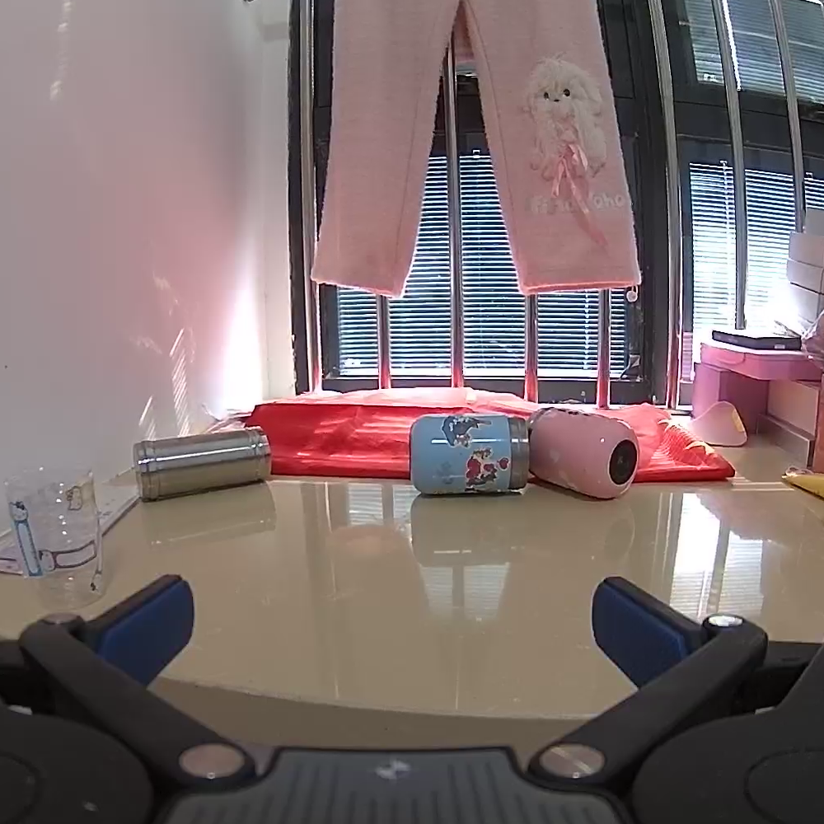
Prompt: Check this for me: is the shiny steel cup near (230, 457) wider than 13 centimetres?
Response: No.

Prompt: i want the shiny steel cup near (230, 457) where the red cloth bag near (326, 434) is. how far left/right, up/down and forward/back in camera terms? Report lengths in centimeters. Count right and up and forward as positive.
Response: 9, 3, 16

